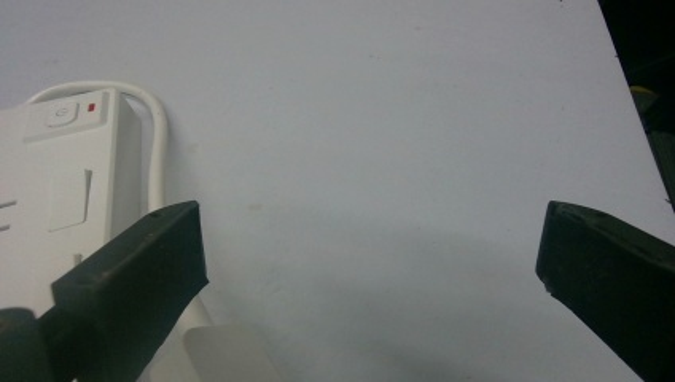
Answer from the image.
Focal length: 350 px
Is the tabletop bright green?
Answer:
No, it's pale grey or white.
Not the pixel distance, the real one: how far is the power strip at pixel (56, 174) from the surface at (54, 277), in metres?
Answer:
0.05
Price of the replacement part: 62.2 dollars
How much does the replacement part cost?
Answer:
62.2 dollars
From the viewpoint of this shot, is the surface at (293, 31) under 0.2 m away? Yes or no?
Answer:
no
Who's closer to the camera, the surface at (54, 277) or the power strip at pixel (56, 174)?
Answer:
surface at (54, 277)
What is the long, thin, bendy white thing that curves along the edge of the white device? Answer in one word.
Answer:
Cable
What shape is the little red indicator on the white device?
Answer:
It is a small rectangle.
